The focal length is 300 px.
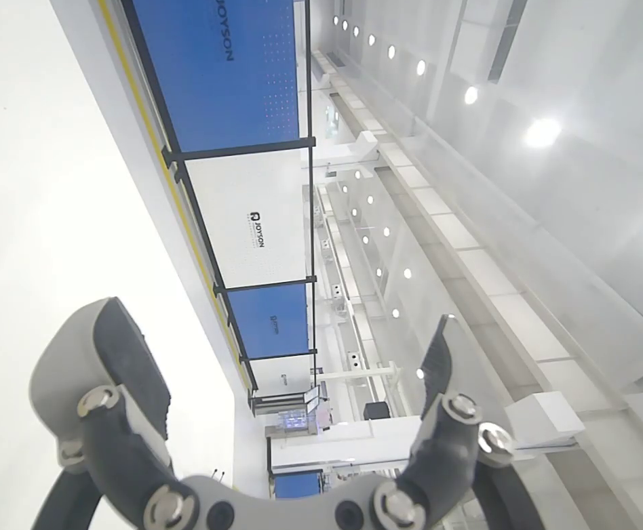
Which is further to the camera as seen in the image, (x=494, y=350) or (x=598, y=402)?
(x=494, y=350)

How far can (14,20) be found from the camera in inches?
8.54

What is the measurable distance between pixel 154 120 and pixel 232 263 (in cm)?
94.5

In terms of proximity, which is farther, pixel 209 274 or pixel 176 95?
pixel 209 274

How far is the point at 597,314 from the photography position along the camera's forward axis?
126.34 inches

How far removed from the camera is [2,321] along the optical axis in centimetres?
17.9

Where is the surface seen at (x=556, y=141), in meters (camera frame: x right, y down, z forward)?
(2.192, -1.153, 3.334)

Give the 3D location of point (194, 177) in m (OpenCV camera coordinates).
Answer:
(-0.738, -0.497, 1.677)

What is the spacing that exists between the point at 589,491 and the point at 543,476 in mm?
335

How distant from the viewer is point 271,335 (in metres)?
2.540

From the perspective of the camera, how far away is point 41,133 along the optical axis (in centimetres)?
23.1

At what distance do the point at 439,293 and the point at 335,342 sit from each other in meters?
1.770

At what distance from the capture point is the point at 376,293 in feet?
19.537

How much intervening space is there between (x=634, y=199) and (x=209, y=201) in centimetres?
333.0

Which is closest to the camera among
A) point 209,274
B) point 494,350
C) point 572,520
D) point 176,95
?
point 176,95

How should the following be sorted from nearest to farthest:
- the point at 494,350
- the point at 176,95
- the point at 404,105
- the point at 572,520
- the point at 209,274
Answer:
the point at 176,95 → the point at 209,274 → the point at 572,520 → the point at 494,350 → the point at 404,105

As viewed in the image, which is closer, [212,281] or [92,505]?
[92,505]

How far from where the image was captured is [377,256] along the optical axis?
6161 millimetres

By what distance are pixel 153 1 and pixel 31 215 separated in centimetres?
164.3

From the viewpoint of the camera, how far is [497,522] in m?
0.073

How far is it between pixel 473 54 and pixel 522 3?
61.1 cm

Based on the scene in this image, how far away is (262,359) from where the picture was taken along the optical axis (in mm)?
2737

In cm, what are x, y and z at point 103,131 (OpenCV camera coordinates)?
(-25.5, -15.4, 33.0)
